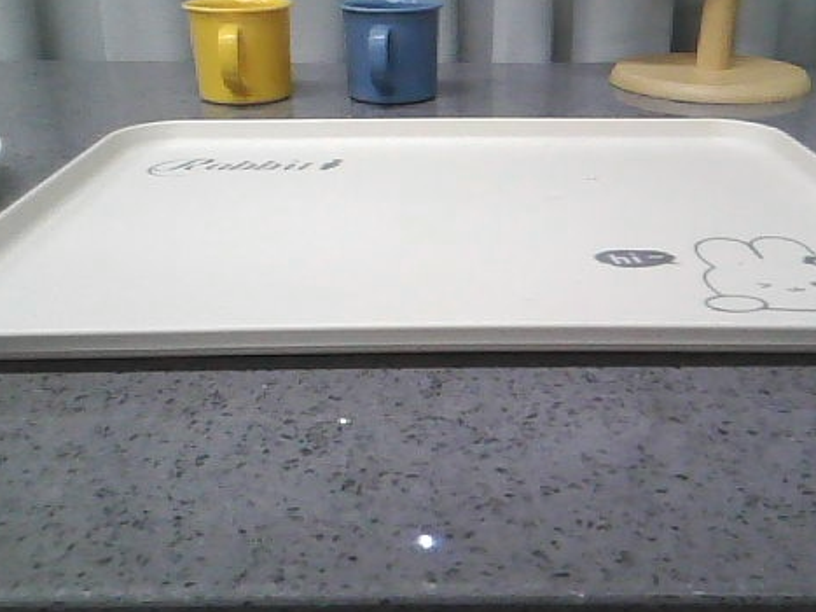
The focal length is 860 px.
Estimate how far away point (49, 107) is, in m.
0.815
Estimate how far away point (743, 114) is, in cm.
62.0
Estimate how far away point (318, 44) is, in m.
0.771
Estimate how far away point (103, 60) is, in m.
0.835
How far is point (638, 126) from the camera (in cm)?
50.6
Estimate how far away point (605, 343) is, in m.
0.269
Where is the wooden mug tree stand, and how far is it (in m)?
(717, 74), 0.666 m
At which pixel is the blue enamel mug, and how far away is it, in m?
(394, 46), 0.597 m
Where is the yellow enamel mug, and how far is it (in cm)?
(243, 44), 59.1 cm
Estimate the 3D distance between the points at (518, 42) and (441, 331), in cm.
55.3
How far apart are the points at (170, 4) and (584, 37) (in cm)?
37.2
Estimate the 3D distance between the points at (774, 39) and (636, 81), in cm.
22.9
